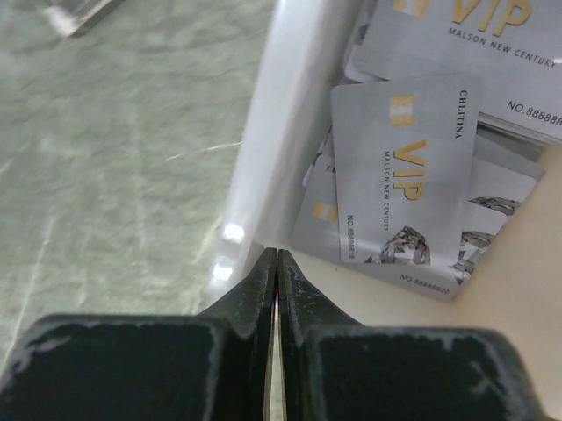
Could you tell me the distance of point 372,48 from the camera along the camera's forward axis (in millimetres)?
119

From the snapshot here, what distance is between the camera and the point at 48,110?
0.607ft

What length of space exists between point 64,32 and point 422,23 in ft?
0.516

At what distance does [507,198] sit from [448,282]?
0.040 meters

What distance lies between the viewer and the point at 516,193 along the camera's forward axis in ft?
0.411

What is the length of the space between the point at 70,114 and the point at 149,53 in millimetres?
58

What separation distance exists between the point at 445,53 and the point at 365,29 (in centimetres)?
2.8

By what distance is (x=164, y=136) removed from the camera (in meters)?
0.177

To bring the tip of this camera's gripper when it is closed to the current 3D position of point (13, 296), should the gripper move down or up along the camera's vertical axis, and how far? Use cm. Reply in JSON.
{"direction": "down", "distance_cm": 4.0}

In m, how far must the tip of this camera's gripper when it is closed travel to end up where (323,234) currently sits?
0.020

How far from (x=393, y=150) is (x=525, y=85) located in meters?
0.046

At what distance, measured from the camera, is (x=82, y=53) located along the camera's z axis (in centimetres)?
17.1

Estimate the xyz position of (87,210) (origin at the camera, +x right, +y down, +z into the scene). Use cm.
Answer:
(-11.5, -0.1, 20.3)

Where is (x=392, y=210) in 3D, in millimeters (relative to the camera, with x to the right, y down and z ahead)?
(44, -1, 135)

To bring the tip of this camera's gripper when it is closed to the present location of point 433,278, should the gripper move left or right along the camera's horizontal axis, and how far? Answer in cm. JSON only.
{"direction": "right", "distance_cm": 6.3}

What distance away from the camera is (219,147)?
6.85 inches

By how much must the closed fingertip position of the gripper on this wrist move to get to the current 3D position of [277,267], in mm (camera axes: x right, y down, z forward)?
(-2, 0, -30)

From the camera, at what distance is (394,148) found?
0.126m

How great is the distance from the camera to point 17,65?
0.590 ft

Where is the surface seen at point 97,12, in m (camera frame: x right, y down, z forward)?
(-0.084, -0.092, 0.157)

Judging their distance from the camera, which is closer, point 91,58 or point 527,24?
point 527,24

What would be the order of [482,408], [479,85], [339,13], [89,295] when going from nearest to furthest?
1. [482,408]
2. [479,85]
3. [339,13]
4. [89,295]

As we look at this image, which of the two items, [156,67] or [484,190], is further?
[156,67]

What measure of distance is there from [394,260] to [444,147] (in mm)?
49

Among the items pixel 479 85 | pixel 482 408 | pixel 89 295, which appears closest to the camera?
pixel 482 408

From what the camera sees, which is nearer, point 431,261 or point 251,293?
point 251,293

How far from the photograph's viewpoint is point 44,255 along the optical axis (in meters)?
0.221
